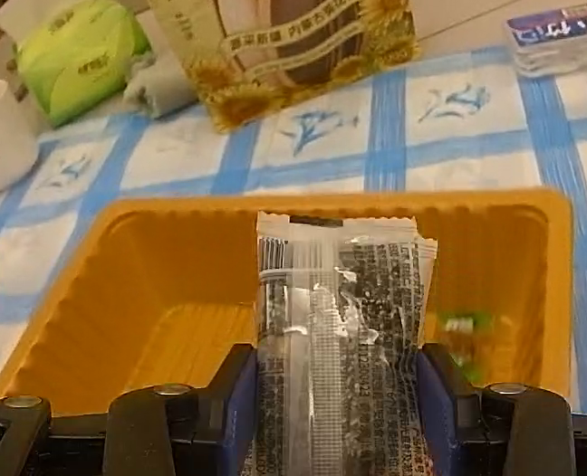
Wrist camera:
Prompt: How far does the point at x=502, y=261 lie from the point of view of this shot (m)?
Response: The camera is 0.327 meters from the point at x=502, y=261.

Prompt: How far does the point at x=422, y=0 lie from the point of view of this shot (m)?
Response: The camera is 0.638 meters from the point at x=422, y=0.

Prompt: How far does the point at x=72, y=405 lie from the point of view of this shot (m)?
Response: The camera is 0.355 meters from the point at x=72, y=405.

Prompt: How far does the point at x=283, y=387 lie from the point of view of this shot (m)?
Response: The camera is 0.138 meters from the point at x=283, y=387.

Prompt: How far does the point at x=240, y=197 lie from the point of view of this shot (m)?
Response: The camera is 0.378 meters from the point at x=240, y=197.

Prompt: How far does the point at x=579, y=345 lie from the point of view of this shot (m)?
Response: The camera is 0.317 meters from the point at x=579, y=345.

